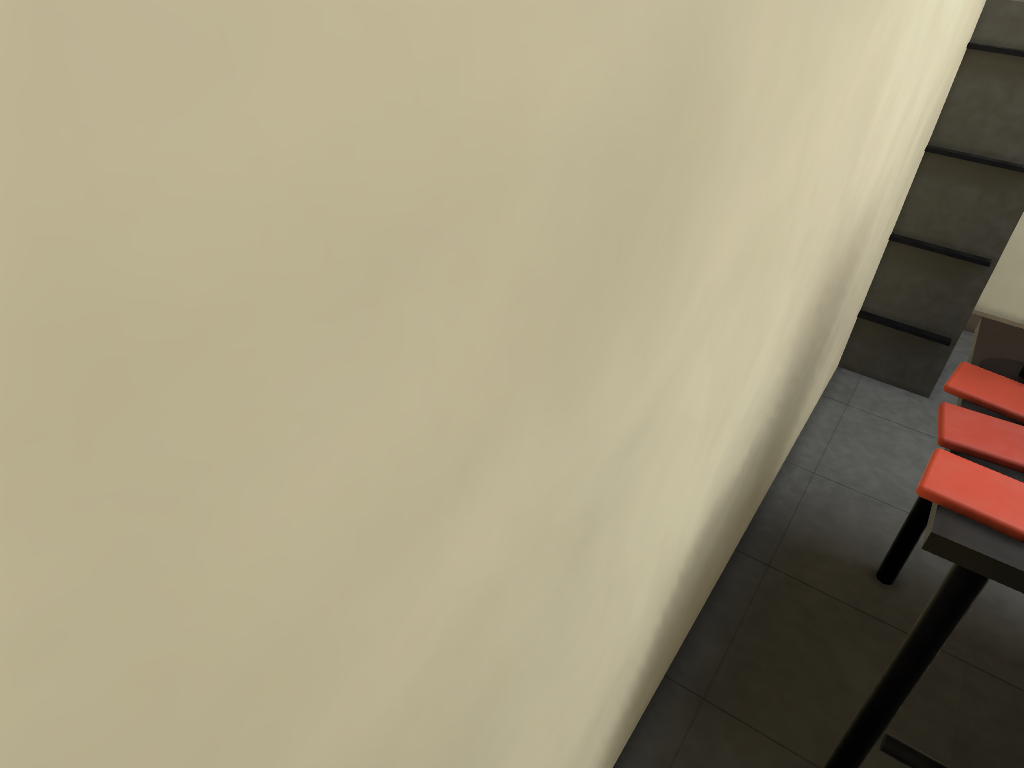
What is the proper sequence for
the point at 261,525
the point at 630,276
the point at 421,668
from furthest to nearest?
1. the point at 630,276
2. the point at 421,668
3. the point at 261,525

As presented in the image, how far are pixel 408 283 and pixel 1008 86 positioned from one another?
2693mm

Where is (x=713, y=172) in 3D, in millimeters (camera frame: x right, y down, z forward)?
(147, -154, 516)

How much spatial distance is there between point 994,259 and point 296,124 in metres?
2.868

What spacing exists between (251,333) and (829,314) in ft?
5.754

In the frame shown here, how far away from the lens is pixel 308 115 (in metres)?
0.193

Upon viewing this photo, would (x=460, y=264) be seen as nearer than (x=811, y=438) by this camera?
Yes

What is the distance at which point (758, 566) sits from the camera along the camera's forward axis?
6.478 feet

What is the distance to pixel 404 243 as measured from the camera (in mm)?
248

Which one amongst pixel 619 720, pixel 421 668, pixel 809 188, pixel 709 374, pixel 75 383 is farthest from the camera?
pixel 619 720

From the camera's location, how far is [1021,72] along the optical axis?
2.195 meters

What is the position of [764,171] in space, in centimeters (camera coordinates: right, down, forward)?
(23.0, -19.3, 64.3)

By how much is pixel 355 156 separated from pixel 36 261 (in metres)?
0.094

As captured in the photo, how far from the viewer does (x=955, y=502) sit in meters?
1.040

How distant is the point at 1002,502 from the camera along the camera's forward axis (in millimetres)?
1044

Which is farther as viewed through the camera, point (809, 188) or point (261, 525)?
point (809, 188)

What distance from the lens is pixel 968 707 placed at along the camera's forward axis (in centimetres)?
166.3

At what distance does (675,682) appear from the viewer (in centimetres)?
165.4

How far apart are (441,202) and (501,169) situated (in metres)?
0.038

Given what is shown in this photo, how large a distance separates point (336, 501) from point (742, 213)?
1.623ft

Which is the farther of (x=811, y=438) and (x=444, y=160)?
(x=811, y=438)

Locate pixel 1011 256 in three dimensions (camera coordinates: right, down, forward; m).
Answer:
(2.205, -0.563, 3.120)

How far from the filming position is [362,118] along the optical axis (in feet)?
0.687
